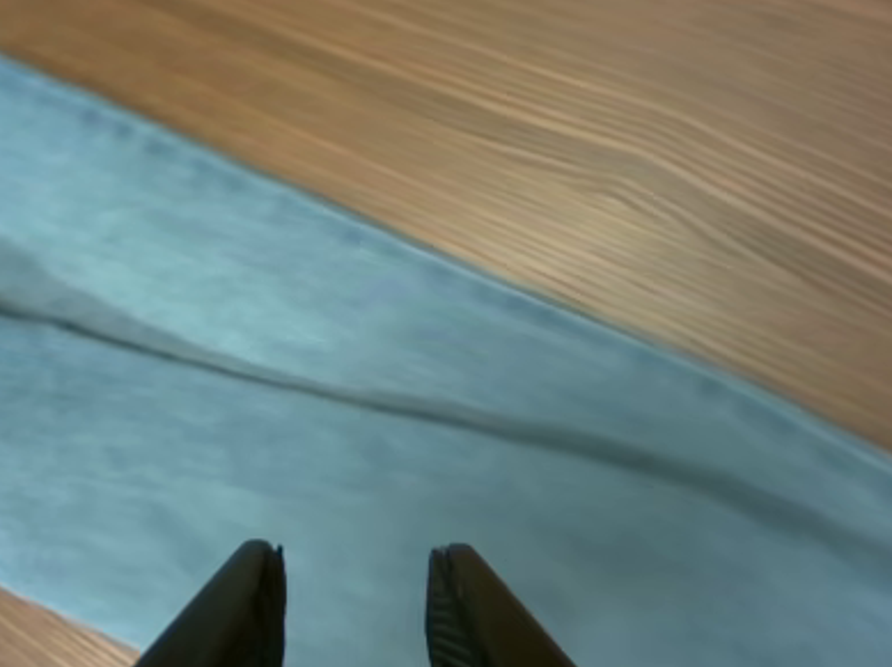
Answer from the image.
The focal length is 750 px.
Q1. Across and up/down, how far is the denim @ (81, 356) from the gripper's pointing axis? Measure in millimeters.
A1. 135 mm to the left, 102 mm down.

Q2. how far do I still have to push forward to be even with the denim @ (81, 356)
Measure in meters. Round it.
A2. Roughly 0.25 m.

